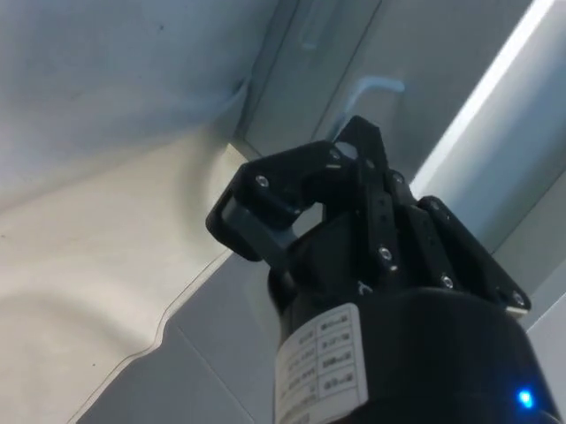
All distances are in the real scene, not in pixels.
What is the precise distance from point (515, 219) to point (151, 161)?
0.33 meters

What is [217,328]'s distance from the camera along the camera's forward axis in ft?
4.53

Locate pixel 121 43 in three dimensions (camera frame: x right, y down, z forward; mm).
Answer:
(-124, -135, 412)

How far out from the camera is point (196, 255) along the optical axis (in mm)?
712

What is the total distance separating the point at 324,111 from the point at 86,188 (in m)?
0.23

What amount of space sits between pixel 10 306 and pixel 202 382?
0.93 metres

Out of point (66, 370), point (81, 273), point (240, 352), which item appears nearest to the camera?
point (81, 273)

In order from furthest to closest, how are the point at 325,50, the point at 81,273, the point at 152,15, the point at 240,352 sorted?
the point at 240,352 → the point at 81,273 → the point at 325,50 → the point at 152,15

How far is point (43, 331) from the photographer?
0.59 meters

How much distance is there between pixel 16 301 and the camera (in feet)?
1.74

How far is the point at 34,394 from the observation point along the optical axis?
0.67m

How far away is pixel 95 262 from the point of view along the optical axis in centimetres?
57.2

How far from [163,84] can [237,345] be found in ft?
3.23

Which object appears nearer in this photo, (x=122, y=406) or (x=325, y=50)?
(x=325, y=50)

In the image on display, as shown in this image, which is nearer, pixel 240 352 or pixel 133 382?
pixel 240 352

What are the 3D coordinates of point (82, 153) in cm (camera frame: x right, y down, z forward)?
(-17.1, -5.8, 45.7)

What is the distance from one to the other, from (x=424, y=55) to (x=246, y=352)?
3.479 ft

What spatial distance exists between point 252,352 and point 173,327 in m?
0.25

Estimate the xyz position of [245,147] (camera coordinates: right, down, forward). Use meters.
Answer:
(-0.042, -0.079, 0.576)

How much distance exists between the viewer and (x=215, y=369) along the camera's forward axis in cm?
137.5

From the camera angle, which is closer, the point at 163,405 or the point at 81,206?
the point at 81,206

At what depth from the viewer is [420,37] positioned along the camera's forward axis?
15.86 inches

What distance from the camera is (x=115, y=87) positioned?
1.428 ft
